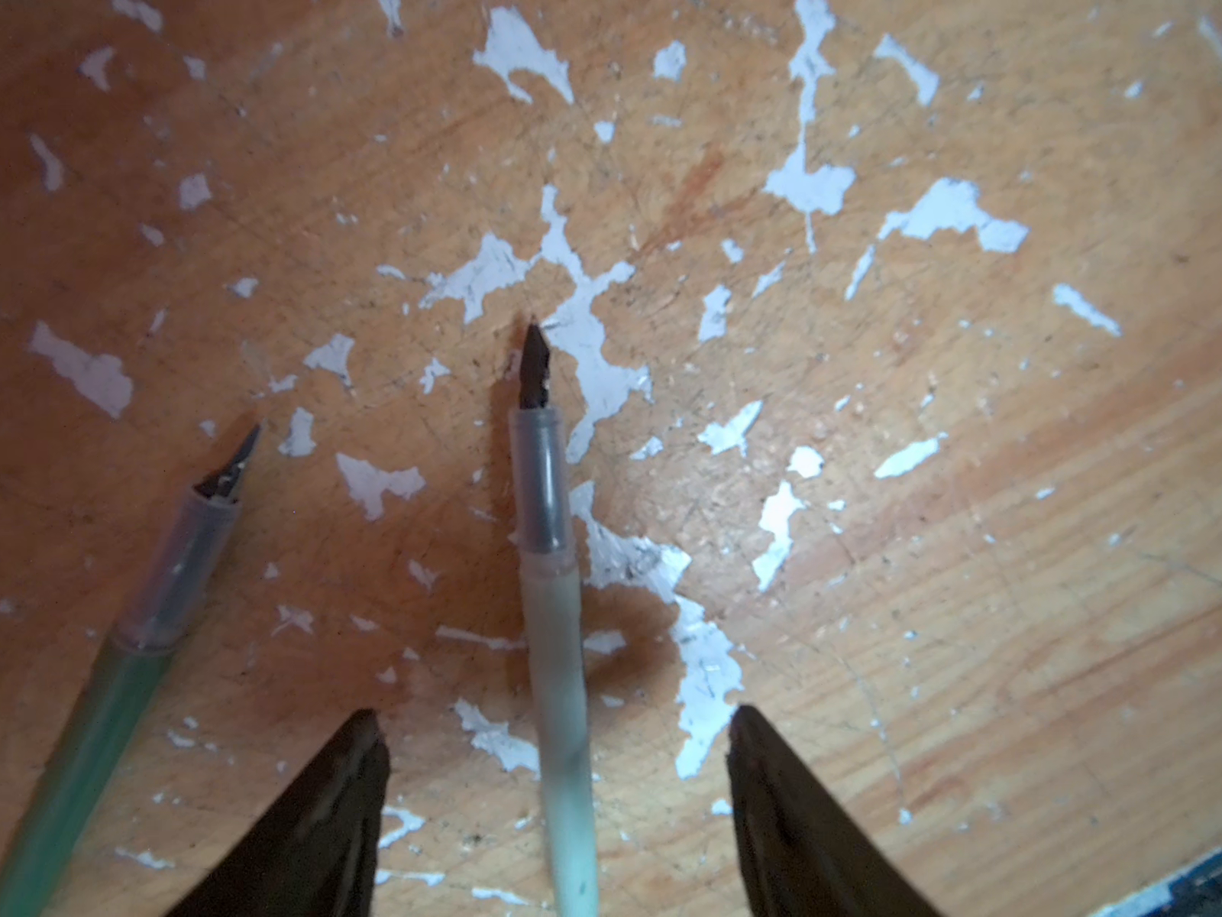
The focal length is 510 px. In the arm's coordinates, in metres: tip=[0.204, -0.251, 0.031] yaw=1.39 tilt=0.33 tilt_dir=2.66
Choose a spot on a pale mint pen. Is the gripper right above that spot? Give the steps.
Pale mint pen: pixel (557, 636)
Going straight down, the gripper lands at: (541, 705)
Error right in the image ≈ 0.003 m
Error up in the image ≈ 0.014 m
Image right, in the arm's axes = (cos(yaw), sin(yaw)) = (cos(1.39), sin(1.39)) = (0.180, 0.984)
Image up, in the arm's axes = (-sin(yaw), cos(yaw)) = (-0.984, 0.180)
Move = error right · image right + error up · image up = 0.003 · (0.180, 0.984) + 0.014 · (-0.984, 0.180) = (-0.013, 0.005) m
Goal = tip + move = (0.204, -0.251) + (-0.013, 0.005) = (0.191, -0.246) m
Length of the move = √((-0.013)² + 0.005²) = 0.014 m
Lined up (within 0.02 m)? 0.014 < 0.02, so yes
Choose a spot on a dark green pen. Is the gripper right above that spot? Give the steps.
Dark green pen: pixel (122, 674)
Going straight down, the gripper lands at: (541, 705)
Error right in the image ≈ -0.078 m
Error up in the image ≈ 0.011 m
Image right, in the arm's axes = (cos(yaw), sin(yaw)) = (cos(1.39), sin(1.39)) = (0.180, 0.984)
Image up, in the arm's axes = (-sin(yaw), cos(yaw)) = (-0.984, 0.180)
Move = error right · image right + error up · image up = -0.078 · (0.180, 0.984) + 0.011 · (-0.984, 0.180) = (-0.025, -0.075) m
Goal = tip + move = (0.204, -0.251) + (-0.025, -0.075) = (0.179, -0.326) m
Length of the move = √((-0.025)² + (-0.075)²) = 0.079 m
Lined up (within 0.02 m)? 0.079 ≥ 0.02, so no
